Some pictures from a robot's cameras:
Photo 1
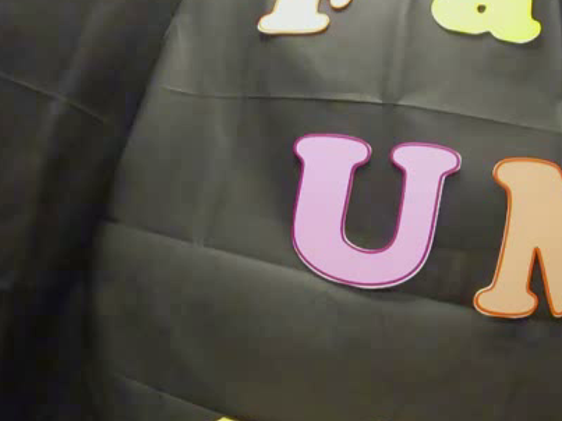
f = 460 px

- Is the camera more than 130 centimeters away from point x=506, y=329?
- no
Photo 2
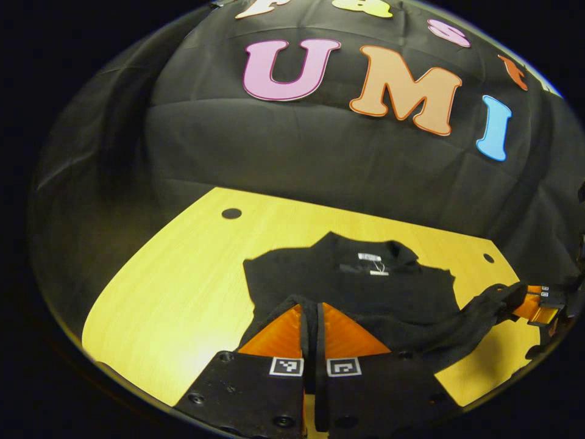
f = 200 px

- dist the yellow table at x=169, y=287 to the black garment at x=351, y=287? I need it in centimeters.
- about 30.0 centimeters
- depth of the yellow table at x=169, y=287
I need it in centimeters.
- about 25.6 centimeters
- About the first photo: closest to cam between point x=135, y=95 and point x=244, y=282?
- point x=244, y=282
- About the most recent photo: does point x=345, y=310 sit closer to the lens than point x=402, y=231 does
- yes
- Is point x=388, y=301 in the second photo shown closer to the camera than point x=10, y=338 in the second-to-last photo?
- yes
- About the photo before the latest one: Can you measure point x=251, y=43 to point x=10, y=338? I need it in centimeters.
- about 86.8 centimeters
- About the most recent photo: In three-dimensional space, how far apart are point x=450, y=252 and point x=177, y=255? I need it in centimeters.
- about 64.0 centimeters
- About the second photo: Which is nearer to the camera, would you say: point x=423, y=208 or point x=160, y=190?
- point x=423, y=208
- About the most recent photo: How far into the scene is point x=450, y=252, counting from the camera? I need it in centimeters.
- about 37.7 centimeters
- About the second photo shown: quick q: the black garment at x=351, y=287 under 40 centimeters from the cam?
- yes
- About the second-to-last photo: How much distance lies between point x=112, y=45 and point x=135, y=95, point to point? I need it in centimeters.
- about 15.9 centimeters
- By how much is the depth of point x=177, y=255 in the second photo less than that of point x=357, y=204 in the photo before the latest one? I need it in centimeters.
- 45.3 centimeters
